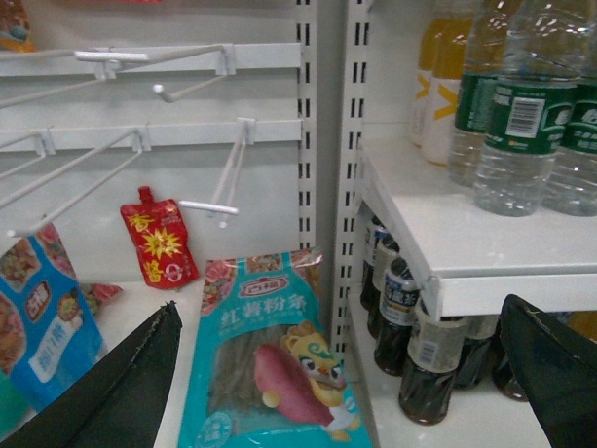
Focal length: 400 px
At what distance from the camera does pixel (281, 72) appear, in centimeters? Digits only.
55
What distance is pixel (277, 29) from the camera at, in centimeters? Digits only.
52
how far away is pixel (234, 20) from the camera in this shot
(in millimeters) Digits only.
508
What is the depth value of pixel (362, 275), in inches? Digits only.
28
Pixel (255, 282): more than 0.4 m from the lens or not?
Yep.
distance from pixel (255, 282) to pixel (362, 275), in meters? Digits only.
0.22
